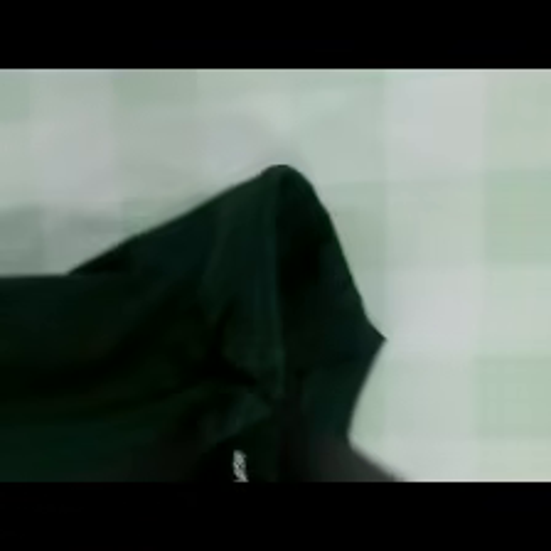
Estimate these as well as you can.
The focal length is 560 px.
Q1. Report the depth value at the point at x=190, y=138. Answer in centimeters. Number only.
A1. 25.0

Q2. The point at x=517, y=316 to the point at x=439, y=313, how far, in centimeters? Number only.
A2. 3.2

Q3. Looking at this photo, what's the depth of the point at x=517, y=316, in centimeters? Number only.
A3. 24.3

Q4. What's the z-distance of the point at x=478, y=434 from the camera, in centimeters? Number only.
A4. 25.1

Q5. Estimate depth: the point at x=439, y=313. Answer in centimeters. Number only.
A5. 24.7

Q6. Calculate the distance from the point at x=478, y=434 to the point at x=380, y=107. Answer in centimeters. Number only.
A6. 14.9

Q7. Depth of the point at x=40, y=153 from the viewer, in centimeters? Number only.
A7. 26.2

